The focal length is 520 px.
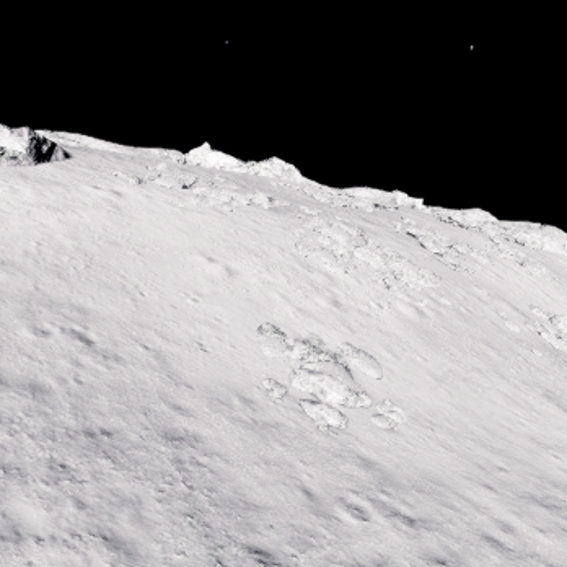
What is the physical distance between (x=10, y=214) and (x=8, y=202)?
147 centimetres

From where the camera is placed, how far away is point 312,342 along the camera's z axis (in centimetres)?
1887

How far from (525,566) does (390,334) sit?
34.8 ft

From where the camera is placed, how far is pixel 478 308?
91.3 ft

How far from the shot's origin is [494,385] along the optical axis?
20961 millimetres

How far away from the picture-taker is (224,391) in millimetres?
14517

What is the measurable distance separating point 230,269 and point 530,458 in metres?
12.7

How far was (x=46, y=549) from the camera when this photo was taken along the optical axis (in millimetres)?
8480

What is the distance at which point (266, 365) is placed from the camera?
1662 centimetres

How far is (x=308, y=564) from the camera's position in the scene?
32.6ft

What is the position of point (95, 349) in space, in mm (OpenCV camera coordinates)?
(-4908, 1611, 14311)

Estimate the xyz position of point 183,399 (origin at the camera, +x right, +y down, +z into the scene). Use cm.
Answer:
(-243, 274, 1352)

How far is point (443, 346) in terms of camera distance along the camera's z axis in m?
22.5

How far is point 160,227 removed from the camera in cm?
2443

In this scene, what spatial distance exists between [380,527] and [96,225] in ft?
54.4

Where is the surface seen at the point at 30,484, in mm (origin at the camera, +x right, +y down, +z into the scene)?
(-4222, 3261, 9562)

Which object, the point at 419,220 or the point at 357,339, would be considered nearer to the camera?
the point at 357,339

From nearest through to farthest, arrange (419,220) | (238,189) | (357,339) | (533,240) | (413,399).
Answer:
(413,399), (357,339), (238,189), (419,220), (533,240)

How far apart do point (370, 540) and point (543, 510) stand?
19.5ft

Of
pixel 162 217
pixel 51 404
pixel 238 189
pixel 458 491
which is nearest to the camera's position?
pixel 51 404

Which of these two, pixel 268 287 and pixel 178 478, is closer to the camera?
pixel 178 478

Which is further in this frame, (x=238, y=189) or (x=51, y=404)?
(x=238, y=189)

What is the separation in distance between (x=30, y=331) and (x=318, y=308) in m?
11.0
